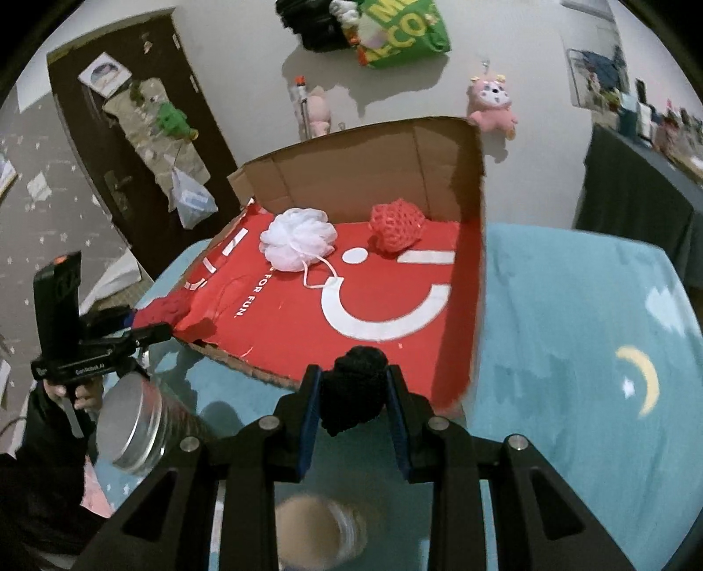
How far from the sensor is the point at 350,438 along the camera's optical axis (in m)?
0.184

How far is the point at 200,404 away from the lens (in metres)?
0.245

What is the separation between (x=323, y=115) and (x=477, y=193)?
0.974 m

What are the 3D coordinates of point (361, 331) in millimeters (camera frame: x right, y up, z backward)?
(8, -25, -246)

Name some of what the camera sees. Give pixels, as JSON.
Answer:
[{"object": "green bag", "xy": [400, 34]}]

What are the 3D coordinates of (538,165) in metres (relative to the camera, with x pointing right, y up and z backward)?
(0.753, 0.563, -0.784)

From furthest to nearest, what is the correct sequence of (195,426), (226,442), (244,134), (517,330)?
1. (244,134)
2. (517,330)
3. (195,426)
4. (226,442)

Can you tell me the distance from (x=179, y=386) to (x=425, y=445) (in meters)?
0.314

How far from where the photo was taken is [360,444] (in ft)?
0.587

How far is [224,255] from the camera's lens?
1.230 ft

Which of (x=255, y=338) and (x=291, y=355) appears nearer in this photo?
(x=291, y=355)

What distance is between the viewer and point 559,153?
0.693 metres

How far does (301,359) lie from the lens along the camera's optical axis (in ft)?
0.798

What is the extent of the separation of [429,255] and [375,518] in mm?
262

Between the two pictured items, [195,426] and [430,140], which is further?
[430,140]

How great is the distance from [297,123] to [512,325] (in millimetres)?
1308

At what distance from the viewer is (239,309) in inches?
12.88

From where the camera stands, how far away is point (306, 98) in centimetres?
87.0
